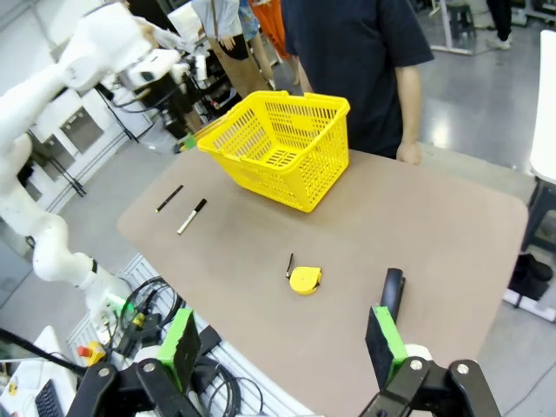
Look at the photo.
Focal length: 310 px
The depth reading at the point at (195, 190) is one hundred three centimetres.
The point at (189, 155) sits one hundred twenty centimetres from the camera.
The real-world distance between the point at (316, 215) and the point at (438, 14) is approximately four hundred forty-three centimetres.
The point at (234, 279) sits seventy-three centimetres from the camera.
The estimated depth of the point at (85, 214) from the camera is three hundred thirty-one centimetres.
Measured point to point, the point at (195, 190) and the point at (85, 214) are three hundred five centimetres apart.
